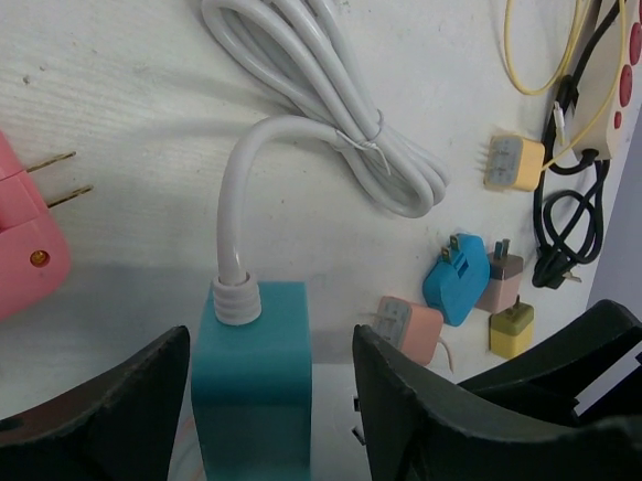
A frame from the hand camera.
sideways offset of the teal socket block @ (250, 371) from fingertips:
left 4 millimetres
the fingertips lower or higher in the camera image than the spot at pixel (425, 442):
higher
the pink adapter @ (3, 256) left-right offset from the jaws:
left 84 millimetres
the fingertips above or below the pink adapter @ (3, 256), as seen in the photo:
below
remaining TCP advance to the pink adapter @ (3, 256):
10 millimetres
